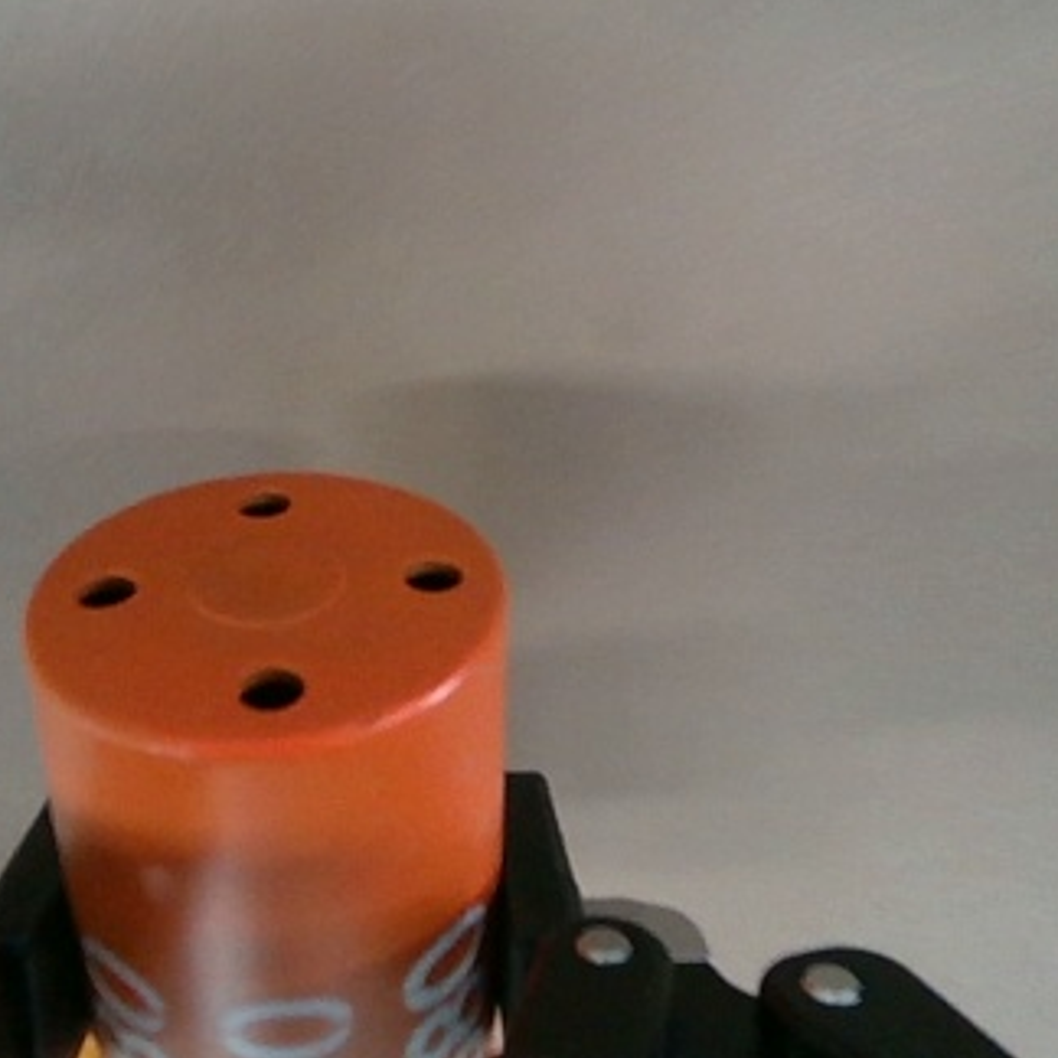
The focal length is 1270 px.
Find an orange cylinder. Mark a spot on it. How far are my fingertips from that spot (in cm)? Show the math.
Where the fingertips would meet: at (303, 841), depth ≈ 16.4 cm
Orange cylinder: at (266, 657), depth ≈ 11.6 cm
Ahead = object depth - fingertip depth = 11.6 - 16.4 = -4.8 cm
Right of the fingertips ≈ 0.0 cm
Down from the fingertips ≈ -3.5 cm
Straight-line distance = sqrt(ahead^2 + right^2 + down^2) = sqrt((-4.8)^2 + 0.0^2 + (-3.5)^2) = 5.9 cm
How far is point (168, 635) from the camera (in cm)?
12.0
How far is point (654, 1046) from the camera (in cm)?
10.0
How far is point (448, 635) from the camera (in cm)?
11.8
